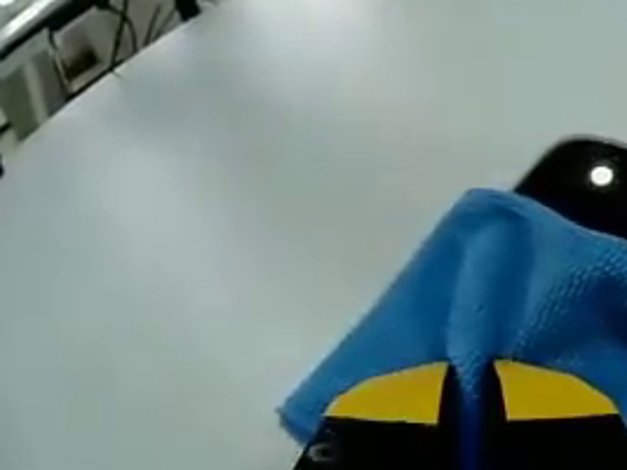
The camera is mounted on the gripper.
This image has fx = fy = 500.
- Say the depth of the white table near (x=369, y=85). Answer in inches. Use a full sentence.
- The depth of the white table near (x=369, y=85) is 11.1 in.
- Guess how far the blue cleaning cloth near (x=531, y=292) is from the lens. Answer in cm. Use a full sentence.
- The blue cleaning cloth near (x=531, y=292) lies at roughly 11.4 cm from the camera.
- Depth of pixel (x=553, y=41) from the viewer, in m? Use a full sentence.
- From the lens, pixel (x=553, y=41) is about 0.245 m away.
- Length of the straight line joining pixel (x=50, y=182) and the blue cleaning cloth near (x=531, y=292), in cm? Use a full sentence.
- The vector from pixel (x=50, y=182) to the blue cleaning cloth near (x=531, y=292) has a length of 37.9 cm.
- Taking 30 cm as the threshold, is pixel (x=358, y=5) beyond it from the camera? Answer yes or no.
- yes
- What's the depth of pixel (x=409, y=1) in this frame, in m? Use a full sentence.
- In this image, the depth of pixel (x=409, y=1) is roughly 0.362 m.
